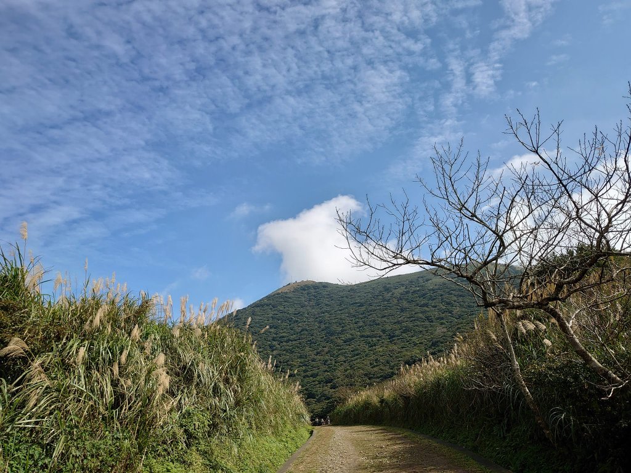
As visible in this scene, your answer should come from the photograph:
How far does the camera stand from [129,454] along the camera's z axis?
452 cm

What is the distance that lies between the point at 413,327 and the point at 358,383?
42.8 ft

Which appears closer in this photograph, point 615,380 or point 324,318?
point 615,380

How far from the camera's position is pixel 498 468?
6.29 meters

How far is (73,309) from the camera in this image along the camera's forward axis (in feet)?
17.9

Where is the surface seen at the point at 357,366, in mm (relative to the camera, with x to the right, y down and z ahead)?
(3957, 12218, 35594)

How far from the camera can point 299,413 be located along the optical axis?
46.0ft

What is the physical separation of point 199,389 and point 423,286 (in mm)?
53711

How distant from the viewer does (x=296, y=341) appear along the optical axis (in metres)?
51.7

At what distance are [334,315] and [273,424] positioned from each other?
53.7m

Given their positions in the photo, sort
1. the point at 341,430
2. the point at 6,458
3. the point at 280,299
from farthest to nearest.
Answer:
the point at 280,299, the point at 341,430, the point at 6,458

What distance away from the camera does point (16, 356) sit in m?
4.66

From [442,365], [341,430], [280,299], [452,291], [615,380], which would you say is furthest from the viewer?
[280,299]

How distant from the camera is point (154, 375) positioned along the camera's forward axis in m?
5.22

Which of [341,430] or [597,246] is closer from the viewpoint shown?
[597,246]

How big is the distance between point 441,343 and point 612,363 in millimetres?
27320

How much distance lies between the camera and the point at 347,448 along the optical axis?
962 centimetres

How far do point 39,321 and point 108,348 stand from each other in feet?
3.04

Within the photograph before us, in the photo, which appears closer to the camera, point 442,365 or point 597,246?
point 597,246

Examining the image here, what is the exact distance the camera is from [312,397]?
105 feet

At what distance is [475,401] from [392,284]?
195 feet

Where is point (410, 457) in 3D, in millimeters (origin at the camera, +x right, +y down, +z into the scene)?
(1956, 4581, 7852)

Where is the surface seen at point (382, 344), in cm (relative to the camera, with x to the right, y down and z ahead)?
(707, 1133, 3978)
